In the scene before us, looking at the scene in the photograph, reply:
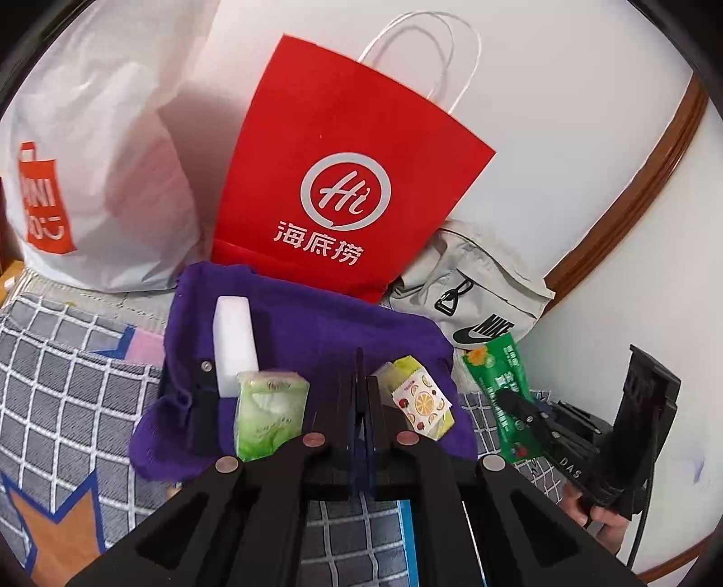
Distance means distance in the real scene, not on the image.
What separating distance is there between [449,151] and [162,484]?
38.1 cm

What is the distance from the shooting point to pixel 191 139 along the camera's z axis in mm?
240

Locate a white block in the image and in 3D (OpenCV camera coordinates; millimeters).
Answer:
(233, 334), at (-101, 17, 212)

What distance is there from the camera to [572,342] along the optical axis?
0.539m

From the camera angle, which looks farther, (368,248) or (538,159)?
(538,159)

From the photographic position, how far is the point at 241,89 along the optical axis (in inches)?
8.63

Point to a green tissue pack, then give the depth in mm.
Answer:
(267, 411), 189 mm

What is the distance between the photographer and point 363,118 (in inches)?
7.38

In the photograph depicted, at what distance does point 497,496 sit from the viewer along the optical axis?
0.051 meters

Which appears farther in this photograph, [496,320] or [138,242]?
[496,320]

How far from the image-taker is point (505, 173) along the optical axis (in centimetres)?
36.3

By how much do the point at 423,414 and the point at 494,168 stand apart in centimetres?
37.5

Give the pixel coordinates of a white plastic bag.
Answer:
(109,172)

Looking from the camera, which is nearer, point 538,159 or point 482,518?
point 482,518

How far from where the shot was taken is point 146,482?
0.139m

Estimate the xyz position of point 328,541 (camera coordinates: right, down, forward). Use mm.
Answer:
(-26, 203, 185)

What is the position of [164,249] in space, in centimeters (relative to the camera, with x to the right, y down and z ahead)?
(-18.6, -6.3, 21.7)

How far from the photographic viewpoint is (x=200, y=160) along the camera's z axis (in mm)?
263

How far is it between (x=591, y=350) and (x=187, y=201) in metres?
0.801

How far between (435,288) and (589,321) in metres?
0.475

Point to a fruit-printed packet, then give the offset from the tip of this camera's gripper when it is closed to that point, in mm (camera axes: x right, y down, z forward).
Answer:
(423,398), offset (74, 59, 165)
